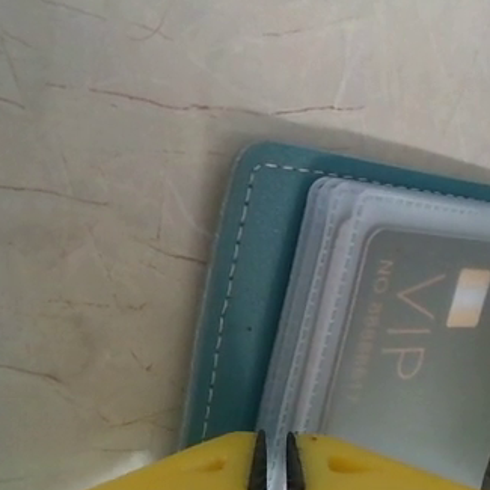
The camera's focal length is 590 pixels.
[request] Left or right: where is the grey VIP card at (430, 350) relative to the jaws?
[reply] Right
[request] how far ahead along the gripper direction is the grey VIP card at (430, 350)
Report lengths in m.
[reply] 0.018 m
